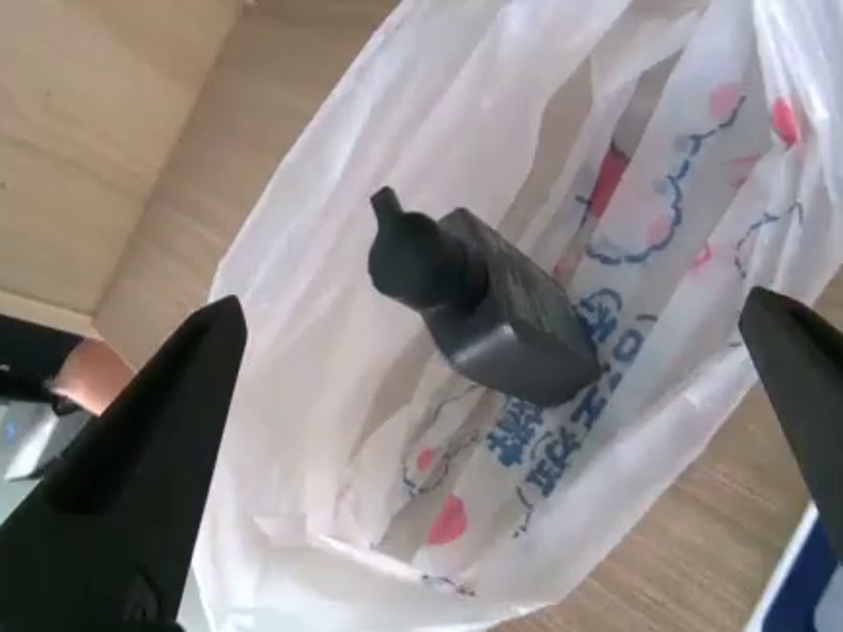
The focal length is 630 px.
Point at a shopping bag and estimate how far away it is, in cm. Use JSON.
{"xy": [654, 132], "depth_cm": 32.4}
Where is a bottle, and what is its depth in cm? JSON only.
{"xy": [446, 268], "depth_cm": 22.2}
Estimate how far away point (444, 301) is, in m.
0.23
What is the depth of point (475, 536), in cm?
31.3
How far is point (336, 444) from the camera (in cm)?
35.1
